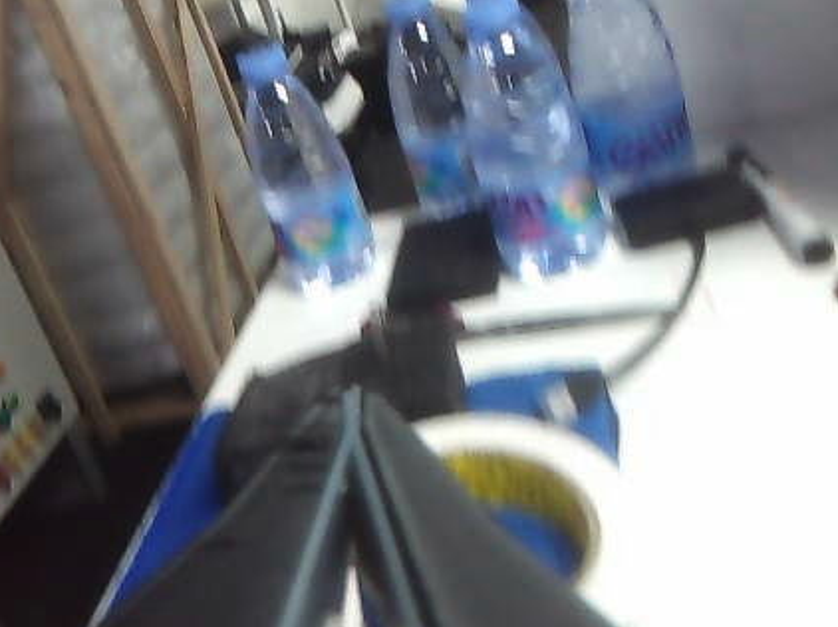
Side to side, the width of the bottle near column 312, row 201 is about 2.6 inches.
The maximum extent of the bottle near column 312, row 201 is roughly 6.8 inches.
